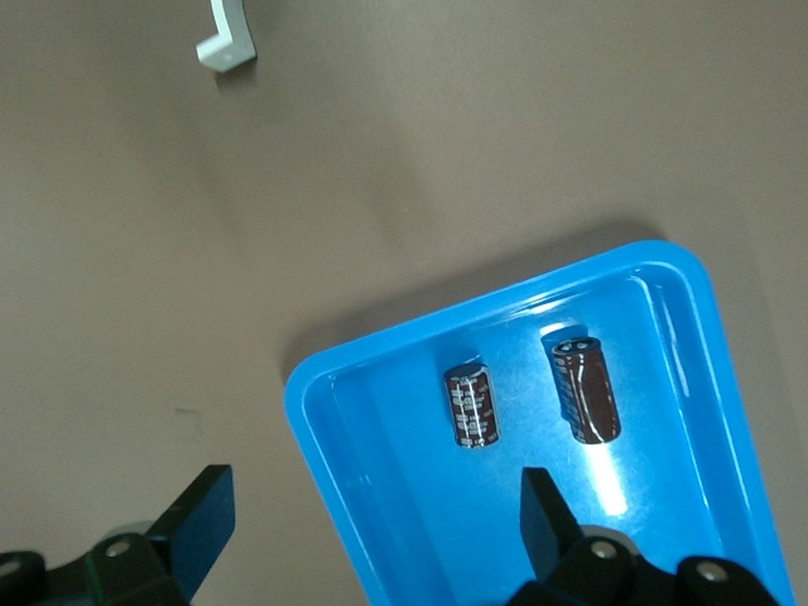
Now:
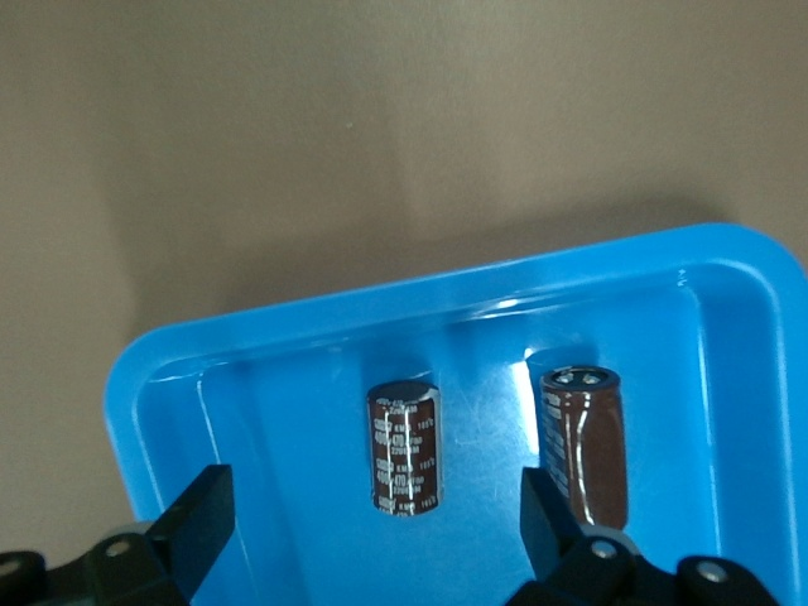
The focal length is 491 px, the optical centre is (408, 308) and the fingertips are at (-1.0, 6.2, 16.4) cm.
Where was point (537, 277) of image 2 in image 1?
[539, 288]
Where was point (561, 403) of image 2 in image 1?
[565, 363]
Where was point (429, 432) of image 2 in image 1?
[486, 393]
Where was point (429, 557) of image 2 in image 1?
[498, 476]
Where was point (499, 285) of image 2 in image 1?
[516, 297]
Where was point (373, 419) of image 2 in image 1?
[450, 390]
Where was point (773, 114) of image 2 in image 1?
[674, 160]
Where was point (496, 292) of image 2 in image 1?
[515, 301]
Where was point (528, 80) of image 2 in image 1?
[513, 162]
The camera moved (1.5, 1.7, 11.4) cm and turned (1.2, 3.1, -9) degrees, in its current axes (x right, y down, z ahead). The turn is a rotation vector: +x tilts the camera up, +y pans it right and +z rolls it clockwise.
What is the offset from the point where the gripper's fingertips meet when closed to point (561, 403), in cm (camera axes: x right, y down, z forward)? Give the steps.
Match in image 1: (565, 363)
Lens distortion: small
Without the rotation = (565, 363) rotated by (-1.2, -3.1, 9) degrees = (526, 394)
Disparity in x = 526 − 561 = -35 px
Pixels from centre = 526 − 408 = 118 px
Depth = (focal length × move right − pixels from centre × move ahead) / disparity = (491 × 1.5 − 118 × 11.4) / (-35) = (736.5 − 1345.2) / (-35) = -608.7 / (-35) = 17.4 cm
Right of the camera = (x − centre x) × depth / focal length = (561 − 408) × 17.4 / 491 = 5.4 cm
Down from the camera = (y − centre y) × depth / focal length = (403 − 308) × 17.4 / 491 = 3.4 cm
From the fingertips = (right, down, depth) − fingertips = (5.4, 3.4, 17.4) − (-1.0, 6.2, 16.4) = (6.4, -2.8, 1.0) cm
Between the fingers? no
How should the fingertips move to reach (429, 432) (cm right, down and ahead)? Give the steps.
Match in image 1: (486, 393)
Lens distortion: small
Without the rotation = (486, 393) rotated by (-1.2, -3.1, 9) degrees = (444, 412)
Disparity in y = 412 − 432 = -20 px
Pixels from centre = 412 − 308 = 104 px
Depth = (focal length × move down − pixels from centre × move ahead) / disparity = (491 × 1.7 − 104 × 11.4) / (-20) = (834.7 − 1185.6) / (-20) = -350.9 / (-20) = 17.5 cm
Right of the camera = (x − centre x) × depth / focal length = (429 − 408) × 17.5 / 491 = 0.7 cm
Down from the camera = (y − centre y) × depth / focal length = (432 − 308) × 17.5 / 491 = 4.4 cm
From the fingertips = (right, down, depth) − fingertips = (0.7, 4.4, 17.5) − (-1.0, 6.2, 16.4) = (1.7, -1.8, 1.1) cm
Between the fingers? no
